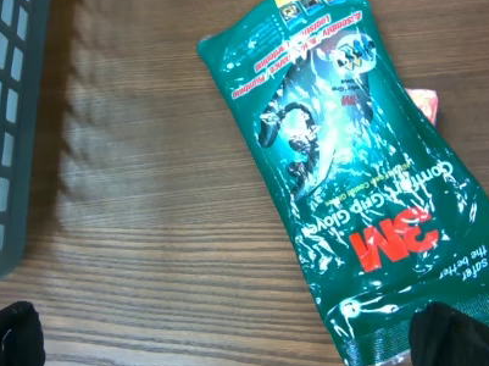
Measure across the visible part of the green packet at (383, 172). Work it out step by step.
Physical span ≈ 12.7 cm
Opposite edges: (288, 232), (440, 137)
Span in pixels = √((440 − 288)² + (232 − 137)²) = 179 px
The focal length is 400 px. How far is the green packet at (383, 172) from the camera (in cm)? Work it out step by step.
Depth = focal length × physical span ÷ span in pixels = 400 × 12.7 ÷ 179 = 28.4 cm
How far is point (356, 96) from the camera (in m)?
0.289
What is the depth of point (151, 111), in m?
0.358
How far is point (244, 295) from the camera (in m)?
0.323
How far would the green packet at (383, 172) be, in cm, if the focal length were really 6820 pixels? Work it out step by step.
Depth = focal length × physical span ÷ span in pixels = 6820 × 12.7 ÷ 179 = 483.9 cm
